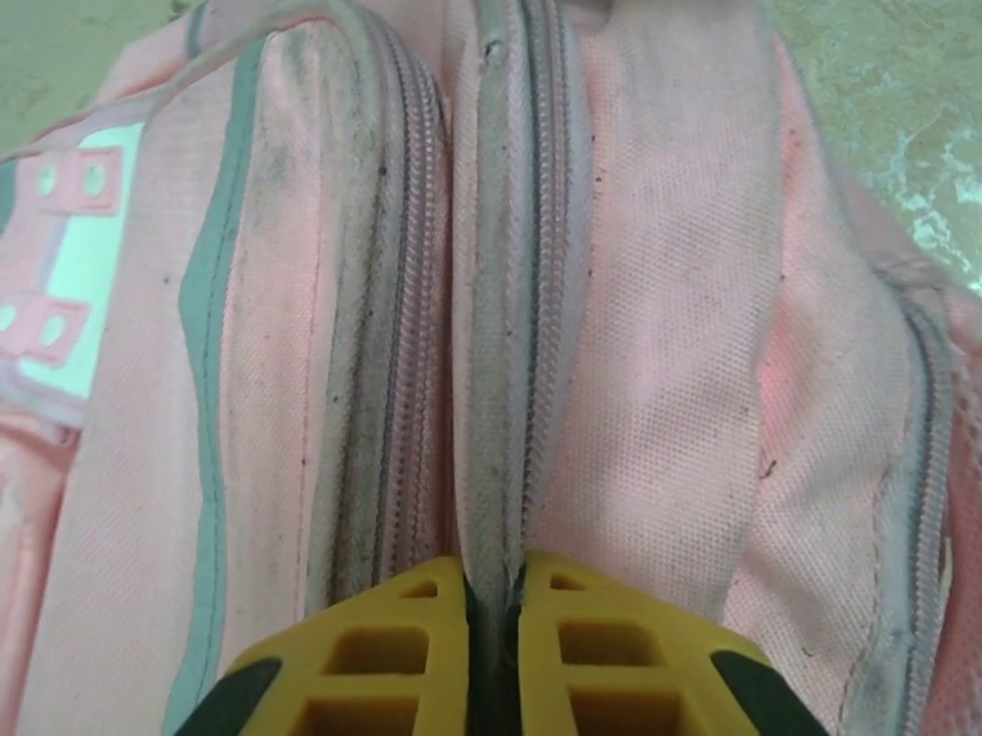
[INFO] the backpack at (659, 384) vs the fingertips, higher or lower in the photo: Higher
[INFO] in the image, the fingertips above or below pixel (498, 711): Above
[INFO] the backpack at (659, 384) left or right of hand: Right
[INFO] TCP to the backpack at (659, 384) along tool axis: 2 cm
